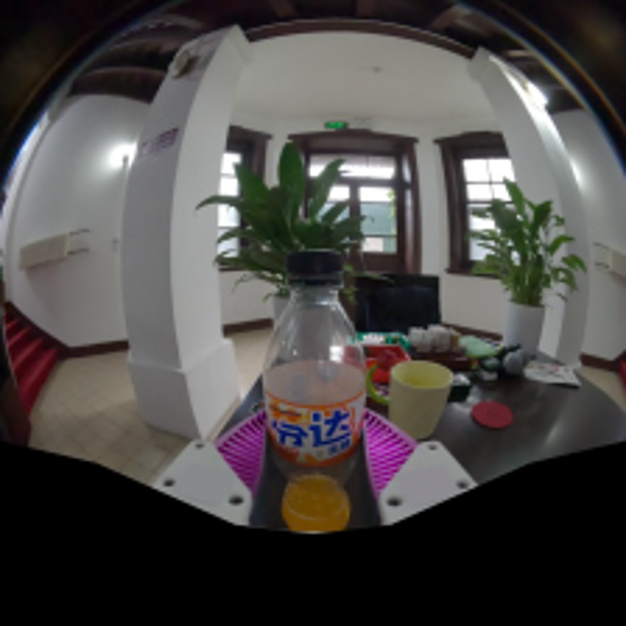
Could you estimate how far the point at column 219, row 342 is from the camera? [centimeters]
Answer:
150
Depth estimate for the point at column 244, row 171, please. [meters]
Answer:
0.51
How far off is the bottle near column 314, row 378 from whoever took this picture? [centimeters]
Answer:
10
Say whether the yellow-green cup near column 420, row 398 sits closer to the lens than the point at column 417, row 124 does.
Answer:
yes
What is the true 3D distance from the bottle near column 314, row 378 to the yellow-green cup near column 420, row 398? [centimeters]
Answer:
23
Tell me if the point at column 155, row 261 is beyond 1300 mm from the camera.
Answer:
no
